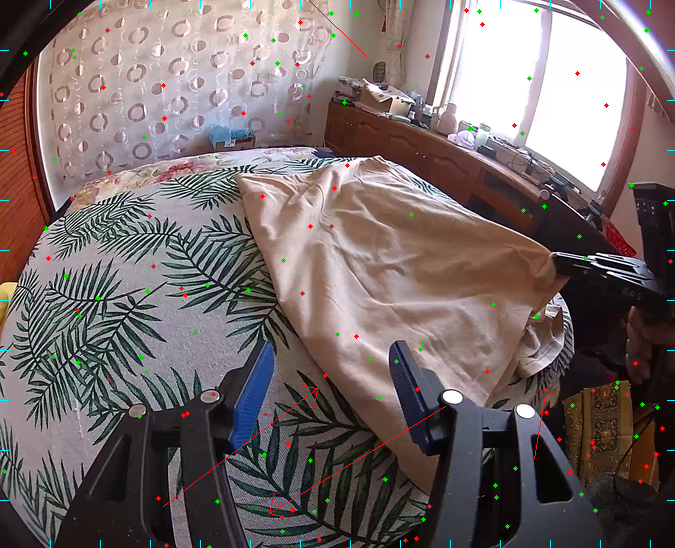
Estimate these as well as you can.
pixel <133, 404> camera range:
11.2 cm.
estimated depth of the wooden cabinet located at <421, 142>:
129.4 cm.
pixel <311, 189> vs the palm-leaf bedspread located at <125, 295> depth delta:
12.6 cm.
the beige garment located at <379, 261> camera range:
23.2 cm.
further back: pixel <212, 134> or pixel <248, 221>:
Pixel <212, 134>.
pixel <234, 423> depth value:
6.8 cm.
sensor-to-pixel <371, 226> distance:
26.1 cm.
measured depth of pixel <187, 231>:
23.5 cm.
